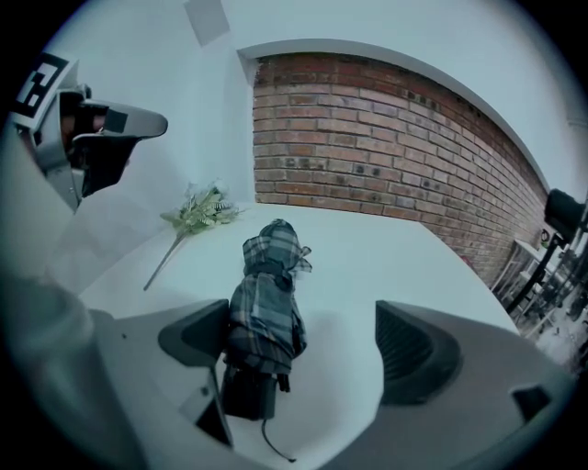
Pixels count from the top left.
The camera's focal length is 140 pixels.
Who is nearer to the camera, point (x=338, y=172) or point (x=200, y=284)? -> Point (x=200, y=284).
How far are point (x=200, y=284) and point (x=352, y=349) from each other? Answer in mm. Roughly is fine. -> 208 mm.
Determine whether point (x=355, y=285) is located at a distance greater than 380 mm from the camera. -> No.
Could you estimate how much farther point (x=215, y=199) is from the camera than point (x=352, y=349)? Answer in mm. Roughly is fine. -> 184 mm.
Report the depth value at point (x=342, y=276). Answer in mm. Roughly is fine. -> 203 mm.
